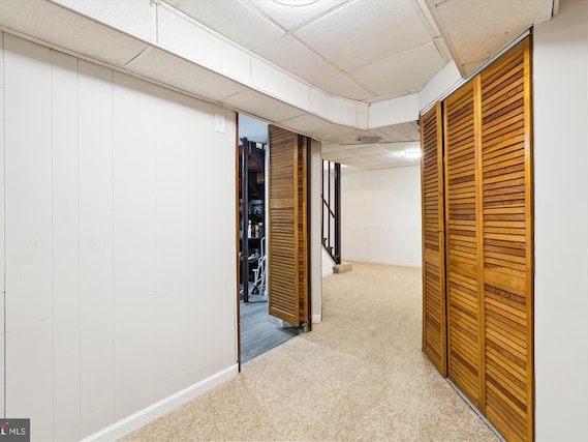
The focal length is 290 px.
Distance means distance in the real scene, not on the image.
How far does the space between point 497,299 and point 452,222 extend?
593mm

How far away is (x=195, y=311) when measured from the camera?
1992 mm

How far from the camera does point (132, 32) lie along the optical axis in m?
1.31

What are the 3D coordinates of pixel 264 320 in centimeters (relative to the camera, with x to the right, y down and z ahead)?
(-37, 121, 349)

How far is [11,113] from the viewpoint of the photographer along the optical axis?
49.9 inches

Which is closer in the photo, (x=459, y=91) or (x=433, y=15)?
(x=433, y=15)

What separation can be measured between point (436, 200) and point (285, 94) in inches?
54.7

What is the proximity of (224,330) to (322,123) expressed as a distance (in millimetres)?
1959

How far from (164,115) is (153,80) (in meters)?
0.20

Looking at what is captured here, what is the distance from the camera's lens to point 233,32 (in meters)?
1.66

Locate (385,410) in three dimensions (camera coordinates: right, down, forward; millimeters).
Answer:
(579, 1195, 1819)

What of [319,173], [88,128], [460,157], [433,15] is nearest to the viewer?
[433,15]

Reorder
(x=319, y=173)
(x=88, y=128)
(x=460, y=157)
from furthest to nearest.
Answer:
(x=319, y=173) → (x=460, y=157) → (x=88, y=128)

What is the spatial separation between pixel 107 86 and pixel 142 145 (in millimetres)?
344

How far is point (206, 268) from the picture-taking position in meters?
2.06

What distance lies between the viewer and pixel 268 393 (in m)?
1.99

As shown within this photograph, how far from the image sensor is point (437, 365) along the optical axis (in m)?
2.27

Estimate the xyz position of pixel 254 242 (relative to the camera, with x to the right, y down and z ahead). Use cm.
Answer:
(-76, 41, 545)

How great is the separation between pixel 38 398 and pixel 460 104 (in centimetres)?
286

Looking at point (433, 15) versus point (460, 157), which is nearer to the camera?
point (433, 15)

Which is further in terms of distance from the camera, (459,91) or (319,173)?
(319,173)

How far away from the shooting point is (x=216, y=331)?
2.13 m

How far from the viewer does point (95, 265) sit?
5.04 ft
